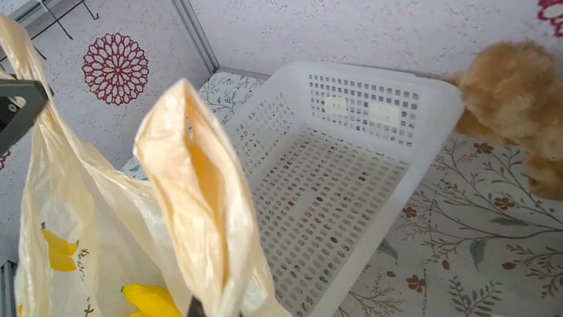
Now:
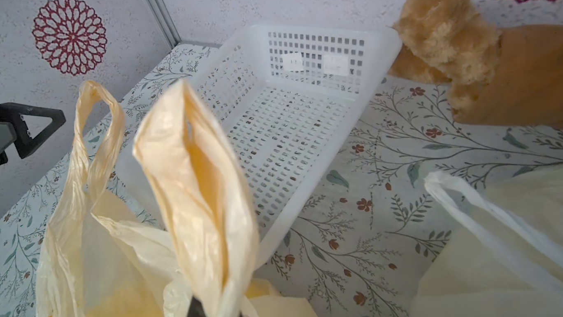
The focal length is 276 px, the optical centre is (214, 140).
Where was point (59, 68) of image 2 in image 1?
[105, 99]
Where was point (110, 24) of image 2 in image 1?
[152, 55]
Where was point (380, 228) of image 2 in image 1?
[434, 316]
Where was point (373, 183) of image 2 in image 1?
[427, 258]
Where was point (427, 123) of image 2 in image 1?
[496, 190]
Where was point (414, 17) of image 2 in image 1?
[481, 87]
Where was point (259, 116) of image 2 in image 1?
[297, 161]
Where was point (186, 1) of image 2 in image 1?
[225, 31]
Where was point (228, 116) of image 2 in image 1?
[264, 158]
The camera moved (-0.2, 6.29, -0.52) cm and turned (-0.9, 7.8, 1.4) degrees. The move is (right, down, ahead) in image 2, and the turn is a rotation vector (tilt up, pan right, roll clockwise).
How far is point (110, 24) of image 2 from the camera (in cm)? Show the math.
In image 1: (152, 55)
Lens distortion: small, but non-square pixels can throw off triangulation
Depth ≈ 73.7 cm
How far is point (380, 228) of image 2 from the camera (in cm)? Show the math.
In image 1: (434, 316)
Lens distortion: small, but non-square pixels can throw off triangulation
Depth ≈ 31.4 cm
